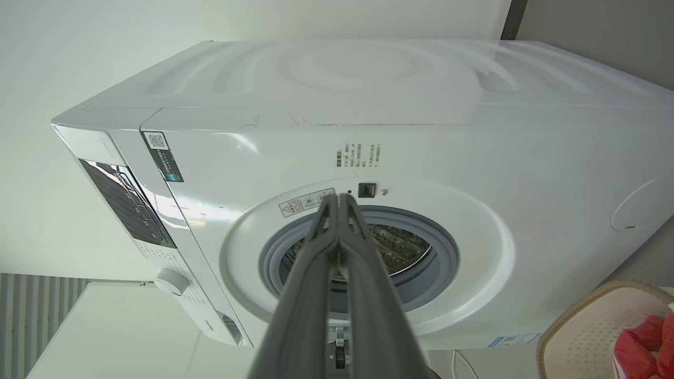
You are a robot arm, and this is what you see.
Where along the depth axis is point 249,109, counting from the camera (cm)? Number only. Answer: 29.6
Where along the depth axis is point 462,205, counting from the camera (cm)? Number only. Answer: 35.6
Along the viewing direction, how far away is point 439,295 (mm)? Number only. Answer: 515
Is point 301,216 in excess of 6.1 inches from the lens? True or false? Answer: True
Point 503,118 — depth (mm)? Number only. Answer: 271
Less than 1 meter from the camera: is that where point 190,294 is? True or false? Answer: True
